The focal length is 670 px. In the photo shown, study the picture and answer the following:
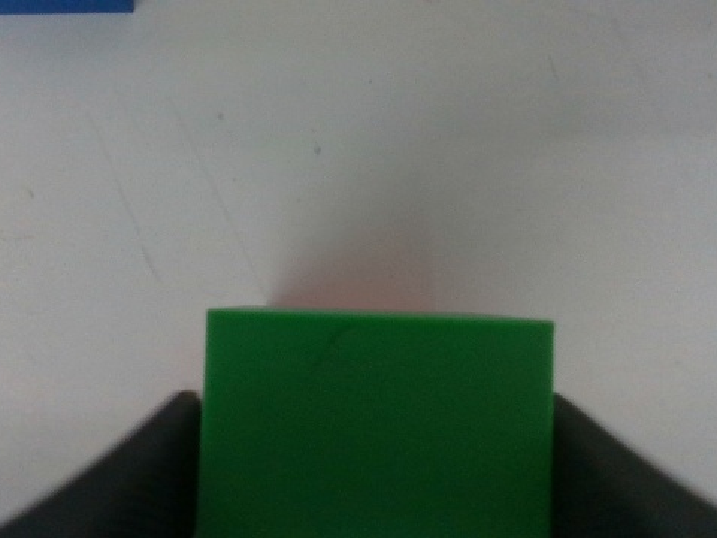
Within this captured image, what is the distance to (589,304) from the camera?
0.197 meters

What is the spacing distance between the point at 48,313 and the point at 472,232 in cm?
12.1

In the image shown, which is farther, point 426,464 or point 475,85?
point 475,85

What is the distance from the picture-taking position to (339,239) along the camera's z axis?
191mm

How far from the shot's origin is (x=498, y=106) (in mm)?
196

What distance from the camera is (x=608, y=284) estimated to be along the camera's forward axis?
19.8 cm

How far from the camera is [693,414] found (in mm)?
199

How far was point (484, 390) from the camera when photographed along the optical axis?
0.334 ft

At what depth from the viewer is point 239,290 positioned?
188 mm

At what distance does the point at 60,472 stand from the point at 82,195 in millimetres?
77

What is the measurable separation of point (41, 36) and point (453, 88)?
11.6cm

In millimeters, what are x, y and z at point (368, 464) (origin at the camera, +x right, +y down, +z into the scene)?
(1, 29, 100)

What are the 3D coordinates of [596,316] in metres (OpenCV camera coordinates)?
(0.068, 0.013, 0.197)

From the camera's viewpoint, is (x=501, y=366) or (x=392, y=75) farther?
(x=392, y=75)

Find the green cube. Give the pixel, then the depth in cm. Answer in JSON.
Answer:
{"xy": [378, 426], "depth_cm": 10.0}

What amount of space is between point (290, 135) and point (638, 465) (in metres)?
0.130

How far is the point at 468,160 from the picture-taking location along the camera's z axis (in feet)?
0.641

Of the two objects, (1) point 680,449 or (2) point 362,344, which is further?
(1) point 680,449
